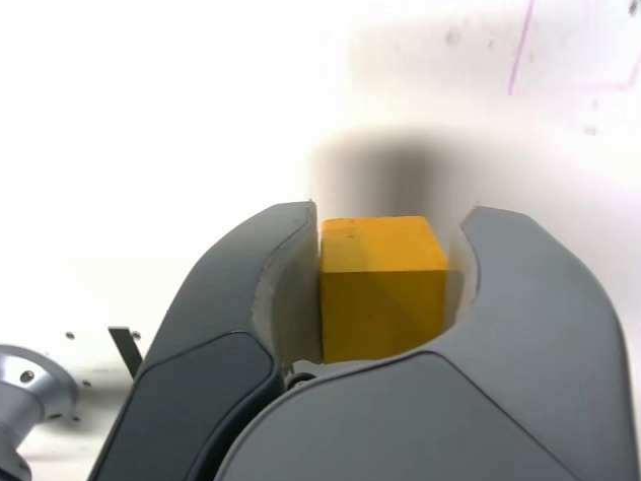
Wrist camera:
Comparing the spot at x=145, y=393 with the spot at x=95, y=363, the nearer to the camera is the spot at x=145, y=393.
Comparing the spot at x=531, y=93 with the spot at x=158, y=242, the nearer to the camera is the spot at x=531, y=93.
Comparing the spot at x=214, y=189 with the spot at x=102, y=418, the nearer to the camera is the spot at x=214, y=189.
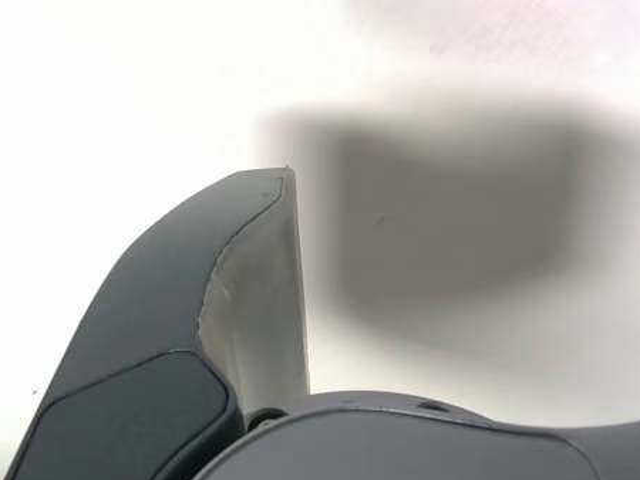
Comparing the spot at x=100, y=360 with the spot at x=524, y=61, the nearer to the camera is the spot at x=100, y=360.
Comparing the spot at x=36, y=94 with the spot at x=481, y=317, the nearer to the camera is the spot at x=36, y=94.
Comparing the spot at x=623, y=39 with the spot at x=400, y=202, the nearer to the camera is the spot at x=623, y=39.
